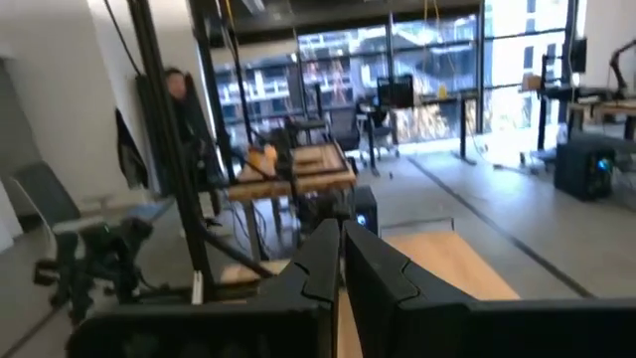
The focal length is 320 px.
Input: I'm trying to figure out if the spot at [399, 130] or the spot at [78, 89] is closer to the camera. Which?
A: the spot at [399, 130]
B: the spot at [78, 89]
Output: B
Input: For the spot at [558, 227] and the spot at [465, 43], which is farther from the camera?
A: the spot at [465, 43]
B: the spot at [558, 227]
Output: A
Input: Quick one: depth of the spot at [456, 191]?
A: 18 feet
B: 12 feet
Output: B
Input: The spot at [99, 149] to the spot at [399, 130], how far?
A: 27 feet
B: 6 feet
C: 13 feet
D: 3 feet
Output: C
